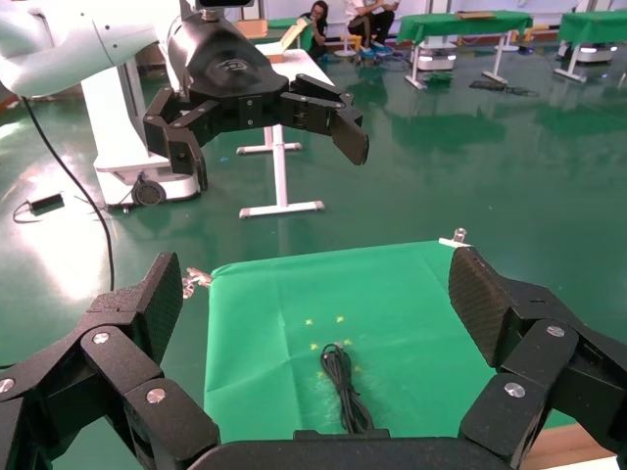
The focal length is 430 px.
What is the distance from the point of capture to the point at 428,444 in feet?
0.229

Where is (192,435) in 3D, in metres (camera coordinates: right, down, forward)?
(-0.021, 0.035, 0.072)

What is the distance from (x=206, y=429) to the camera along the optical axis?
2.90 inches

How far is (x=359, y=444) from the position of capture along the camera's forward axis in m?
0.069

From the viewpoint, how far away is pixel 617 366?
95 millimetres

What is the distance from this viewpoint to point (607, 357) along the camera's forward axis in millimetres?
97

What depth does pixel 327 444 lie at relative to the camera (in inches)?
2.72

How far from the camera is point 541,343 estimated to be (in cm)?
9.8

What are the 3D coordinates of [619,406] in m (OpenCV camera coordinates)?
(0.065, 0.037, 0.094)

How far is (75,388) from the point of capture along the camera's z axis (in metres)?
0.089

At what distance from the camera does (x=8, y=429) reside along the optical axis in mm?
72

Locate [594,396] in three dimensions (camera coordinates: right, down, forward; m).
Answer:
(0.062, 0.036, 0.097)
